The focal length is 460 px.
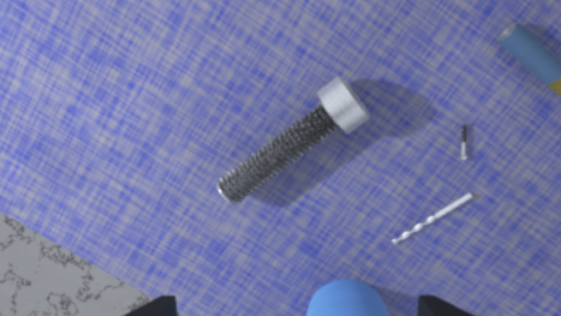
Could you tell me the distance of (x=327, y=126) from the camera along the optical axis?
27.0 centimetres

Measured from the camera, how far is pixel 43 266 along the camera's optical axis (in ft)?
3.558

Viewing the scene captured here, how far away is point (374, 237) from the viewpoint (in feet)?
1.020

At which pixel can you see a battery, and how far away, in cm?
[537, 59], 26.0 cm

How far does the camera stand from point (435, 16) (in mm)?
271

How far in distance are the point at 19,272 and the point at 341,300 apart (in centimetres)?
104.6

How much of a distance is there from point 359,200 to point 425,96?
7.8 centimetres

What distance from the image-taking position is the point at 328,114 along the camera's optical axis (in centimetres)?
26.7

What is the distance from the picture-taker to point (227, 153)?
0.301 metres

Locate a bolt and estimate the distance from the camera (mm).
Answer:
(296, 139), 272 mm

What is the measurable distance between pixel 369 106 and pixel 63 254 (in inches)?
39.08

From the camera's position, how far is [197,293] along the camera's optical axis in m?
0.331

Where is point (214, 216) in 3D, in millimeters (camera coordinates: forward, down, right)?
(314, 40, -44)

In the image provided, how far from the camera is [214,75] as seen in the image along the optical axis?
0.946 feet

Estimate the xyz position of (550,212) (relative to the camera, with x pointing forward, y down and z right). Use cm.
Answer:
(29.8, 3.5, 17.6)

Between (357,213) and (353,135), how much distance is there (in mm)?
53
